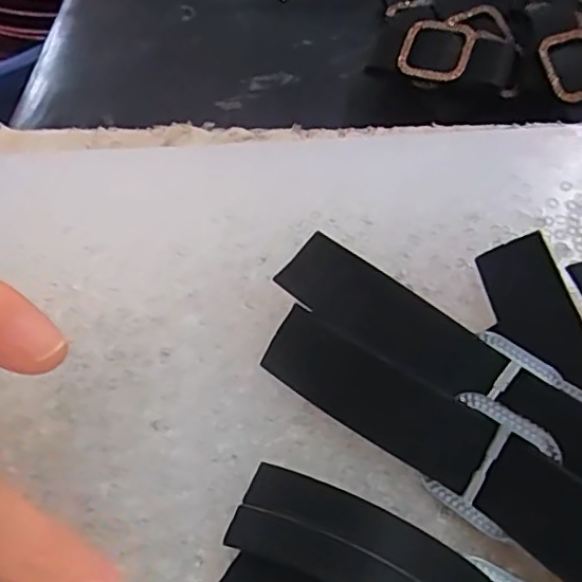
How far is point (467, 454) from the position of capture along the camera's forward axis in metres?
0.143

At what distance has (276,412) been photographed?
0.164 meters

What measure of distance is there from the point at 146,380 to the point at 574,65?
21.4 centimetres

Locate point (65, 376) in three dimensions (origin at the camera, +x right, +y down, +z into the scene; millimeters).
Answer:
(-62, 24, 175)

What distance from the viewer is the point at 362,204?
0.198 metres

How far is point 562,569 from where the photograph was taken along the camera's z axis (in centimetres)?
12.6

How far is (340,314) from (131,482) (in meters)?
0.067

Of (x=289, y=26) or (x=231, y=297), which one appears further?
(x=289, y=26)

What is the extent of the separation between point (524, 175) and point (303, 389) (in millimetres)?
101

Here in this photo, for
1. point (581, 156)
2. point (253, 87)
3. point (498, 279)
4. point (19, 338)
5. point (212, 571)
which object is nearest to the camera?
point (19, 338)

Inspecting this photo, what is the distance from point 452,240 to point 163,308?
89 mm

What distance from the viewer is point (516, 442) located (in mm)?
137

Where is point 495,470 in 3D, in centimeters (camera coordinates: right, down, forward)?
(4.6, 4.1, 14.0)

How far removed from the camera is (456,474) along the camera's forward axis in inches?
5.68

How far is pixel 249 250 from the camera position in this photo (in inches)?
7.58

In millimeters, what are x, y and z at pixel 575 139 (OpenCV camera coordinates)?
(94, -50, 205)

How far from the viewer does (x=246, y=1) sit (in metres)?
0.332

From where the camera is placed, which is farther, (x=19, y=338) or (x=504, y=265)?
(x=504, y=265)

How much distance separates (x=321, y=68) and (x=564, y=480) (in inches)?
9.09

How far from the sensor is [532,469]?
13.4cm

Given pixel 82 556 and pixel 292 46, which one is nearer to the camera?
pixel 82 556

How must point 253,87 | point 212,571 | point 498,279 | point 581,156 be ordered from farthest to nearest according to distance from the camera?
1. point 253,87
2. point 581,156
3. point 498,279
4. point 212,571
